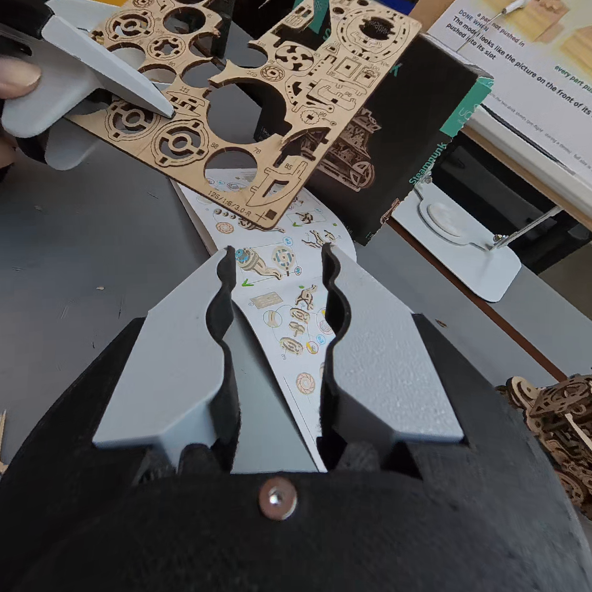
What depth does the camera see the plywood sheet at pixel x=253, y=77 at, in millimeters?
166
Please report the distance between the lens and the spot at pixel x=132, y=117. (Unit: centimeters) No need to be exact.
16
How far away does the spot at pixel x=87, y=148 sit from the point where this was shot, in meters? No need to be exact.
0.17
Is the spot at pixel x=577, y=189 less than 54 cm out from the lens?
Yes.
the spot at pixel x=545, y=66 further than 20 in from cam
No.
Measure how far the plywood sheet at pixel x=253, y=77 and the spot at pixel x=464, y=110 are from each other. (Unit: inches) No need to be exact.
6
